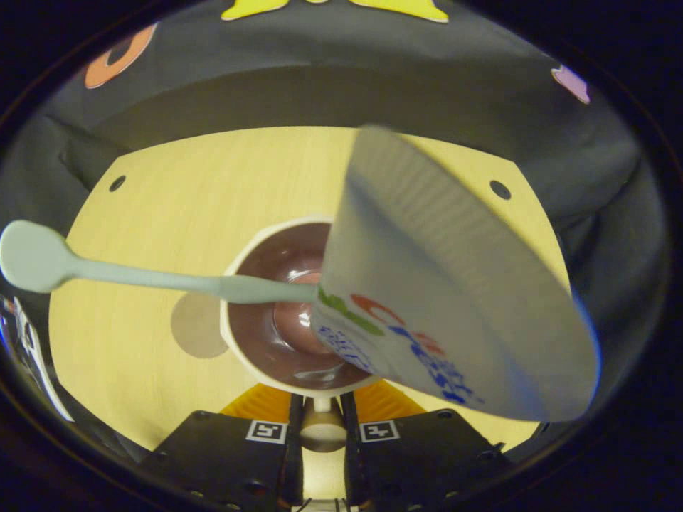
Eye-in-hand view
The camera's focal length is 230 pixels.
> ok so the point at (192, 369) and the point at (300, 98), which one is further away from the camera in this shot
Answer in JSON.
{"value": "point at (300, 98)"}
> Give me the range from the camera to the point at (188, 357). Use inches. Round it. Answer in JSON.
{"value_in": 8}
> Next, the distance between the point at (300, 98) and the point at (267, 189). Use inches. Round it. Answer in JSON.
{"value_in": 9}
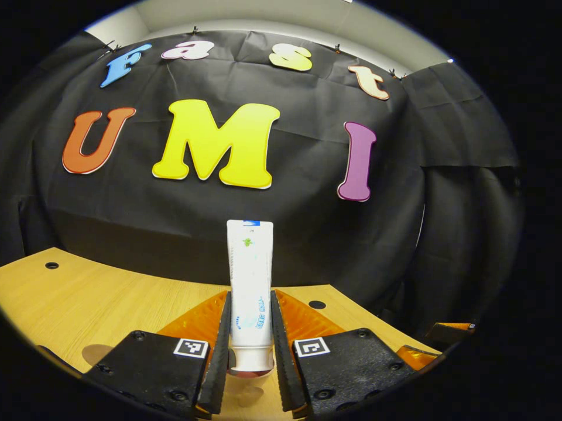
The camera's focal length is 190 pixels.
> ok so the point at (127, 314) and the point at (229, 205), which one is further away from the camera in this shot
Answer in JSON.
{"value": "point at (229, 205)"}
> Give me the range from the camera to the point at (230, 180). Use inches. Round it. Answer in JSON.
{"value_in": 19}
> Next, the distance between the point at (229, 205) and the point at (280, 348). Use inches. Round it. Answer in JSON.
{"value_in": 18}
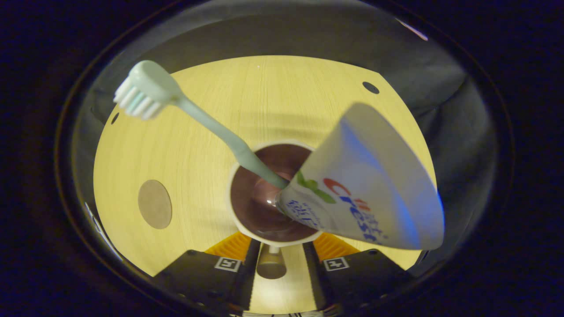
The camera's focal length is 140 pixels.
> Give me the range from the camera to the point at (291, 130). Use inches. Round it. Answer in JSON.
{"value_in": 9}
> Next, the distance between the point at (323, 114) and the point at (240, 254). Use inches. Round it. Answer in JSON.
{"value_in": 10}
